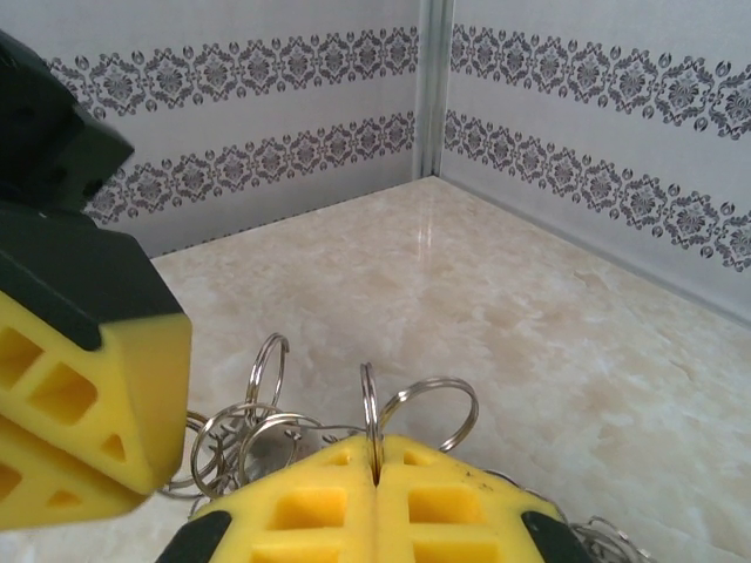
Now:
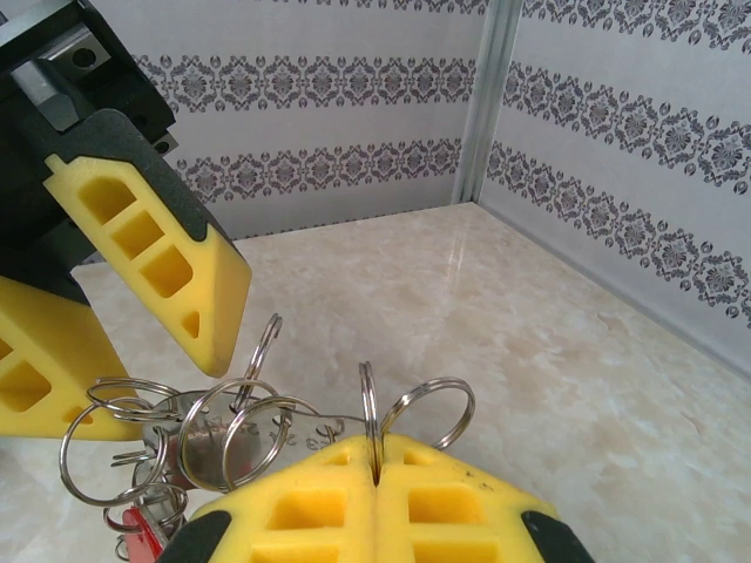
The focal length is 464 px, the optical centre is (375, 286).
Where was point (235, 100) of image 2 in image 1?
[167, 97]
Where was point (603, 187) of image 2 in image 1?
[563, 142]
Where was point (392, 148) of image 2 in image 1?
[343, 130]
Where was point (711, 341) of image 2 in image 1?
[689, 284]
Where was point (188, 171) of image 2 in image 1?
[128, 180]
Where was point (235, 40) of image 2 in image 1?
[156, 31]
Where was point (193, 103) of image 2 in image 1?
[120, 106]
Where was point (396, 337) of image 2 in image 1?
[371, 325]
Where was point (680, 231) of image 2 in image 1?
[645, 177]
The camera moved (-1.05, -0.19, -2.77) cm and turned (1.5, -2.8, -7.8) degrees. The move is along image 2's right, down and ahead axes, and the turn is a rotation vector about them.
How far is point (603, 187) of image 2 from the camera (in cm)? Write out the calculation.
Same point in image 1: (563, 142)
Lens distortion: small
Corrected for the turn = (563, 142) rotated by (-1.5, 2.8, 7.8) degrees = (606, 181)
Shift in y = 181 - 187 = -6 px, too small to triangulate
Depth by eye ≈ 66.4 cm
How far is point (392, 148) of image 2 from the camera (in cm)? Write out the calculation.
Same point in image 1: (343, 130)
Lens distortion: small
Corrected for the turn = (343, 130) rotated by (-1.5, 2.8, 7.8) degrees = (386, 142)
Shift in x = 386 - 392 = -6 px, too small to triangulate
Depth by eye ≈ 79.5 cm
